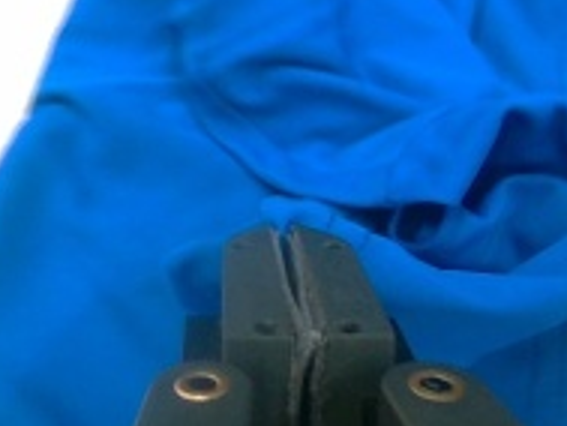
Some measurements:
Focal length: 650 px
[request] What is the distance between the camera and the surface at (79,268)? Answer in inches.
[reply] It's roughly 6in from the lens.
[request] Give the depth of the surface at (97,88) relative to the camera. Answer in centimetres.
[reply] Looks like 18cm.
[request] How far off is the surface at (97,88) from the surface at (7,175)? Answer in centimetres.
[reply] roughly 4cm
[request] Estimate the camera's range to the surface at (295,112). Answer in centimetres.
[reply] Around 19cm.
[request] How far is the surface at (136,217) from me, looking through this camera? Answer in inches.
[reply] The depth is 7in.
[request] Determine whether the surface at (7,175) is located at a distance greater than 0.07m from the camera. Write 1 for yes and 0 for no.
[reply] 1
